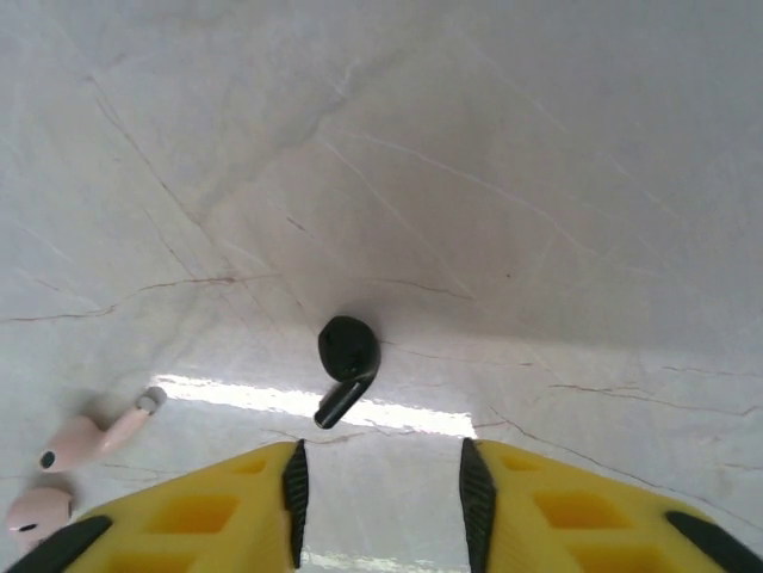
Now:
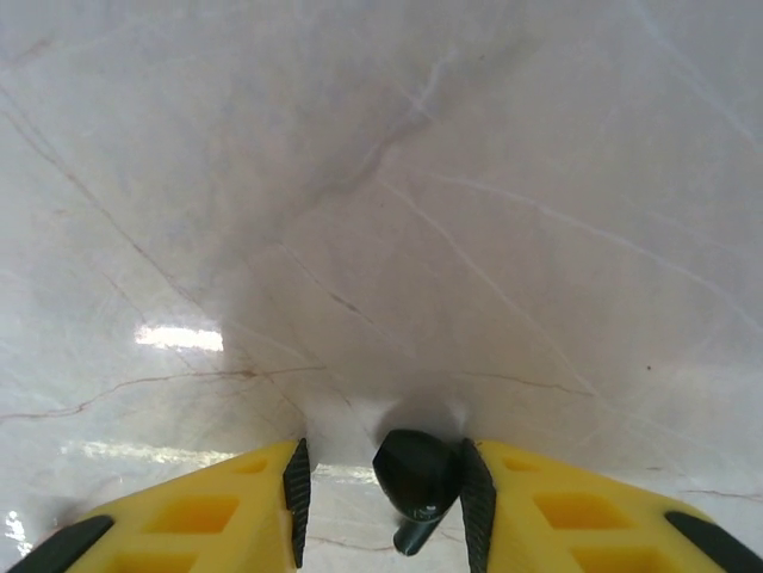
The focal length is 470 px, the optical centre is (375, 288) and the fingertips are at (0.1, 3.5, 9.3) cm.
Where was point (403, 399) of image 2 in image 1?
[336, 299]
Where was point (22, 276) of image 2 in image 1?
[87, 205]
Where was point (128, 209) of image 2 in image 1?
[160, 158]
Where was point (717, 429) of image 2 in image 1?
[566, 328]
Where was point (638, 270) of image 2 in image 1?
[488, 199]
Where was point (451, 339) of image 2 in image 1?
[367, 251]
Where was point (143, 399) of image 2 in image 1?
[156, 301]
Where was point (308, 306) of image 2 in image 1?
[271, 226]
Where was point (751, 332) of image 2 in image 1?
[574, 247]
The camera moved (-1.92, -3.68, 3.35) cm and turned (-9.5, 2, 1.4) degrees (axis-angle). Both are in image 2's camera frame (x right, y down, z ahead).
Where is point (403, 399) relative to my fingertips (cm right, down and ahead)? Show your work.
Same point in image 1: (336, 299)
Lens distortion: small
With the camera's turn undone = (336, 299) rotated by (9.5, -2, -1.4) degrees = (318, 222)
Shift in y = 222 - 399 = -177 px
Pixels from centre = 222 - 288 = -66 px
Depth = (focal length * move down - pixels from centre * move ahead) / shift = (470 * (-3.68) - (-66) * 3.35) / (-177) = (-1729.6 - (-221.1)) / (-177) = -1508.5 / (-177) = 8.5 cm
Right of the camera = (x - centre x) * depth / focal length = (403 - 375) * 8.5 / 470 = 0.5 cm
Down from the camera = (y - centre y) * depth / focal length = (399 - 288) * 8.5 / 470 = 2.0 cm
Offset = (right, down, depth) - fingertips = (0.5, 2.0, 8.5) - (0.1, 3.5, 9.3) = (0.4, -1.5, -0.8) cm
Between the fingers? maybe
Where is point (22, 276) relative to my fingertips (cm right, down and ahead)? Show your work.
Same point in image 1: (87, 205)
Lens distortion: small
With the camera's turn undone = (87, 205) rotated by (9.5, -2, -1.4) degrees = (47, 126)
Shift in y = 126 - 276 = -150 px
Pixels from centre = 126 - 288 = -162 px
Depth = (focal length * move down - pixels from centre * move ahead) / shift = (470 * (-3.68) - (-162) * 3.35) / (-150) = (-1729.6 - (-542.7)) / (-150) = -1186.9 / (-150) = 7.9 cm
Right of the camera = (x - centre x) * depth / focal length = (22 - 375) * 7.9 / 470 = -5.9 cm
Down from the camera = (y - centre y) * depth / focal length = (276 - 288) * 7.9 / 470 = -0.2 cm
Offset = (right, down, depth) - fingertips = (-5.9, -0.2, 7.9) - (0.1, 3.5, 9.3) = (-6.0, -3.7, -1.4) cm
Between the fingers? no
